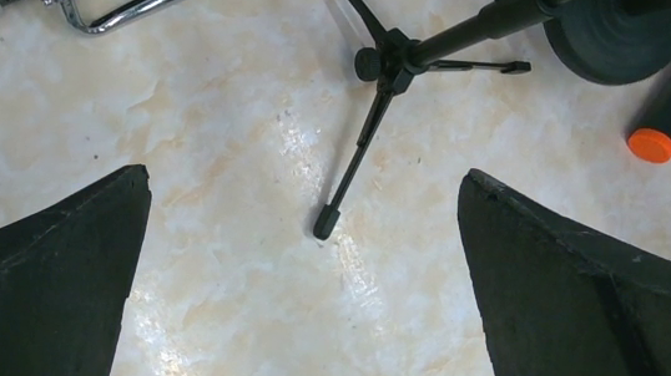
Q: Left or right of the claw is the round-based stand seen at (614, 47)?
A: Right
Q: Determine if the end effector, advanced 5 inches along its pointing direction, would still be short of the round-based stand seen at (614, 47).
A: Yes
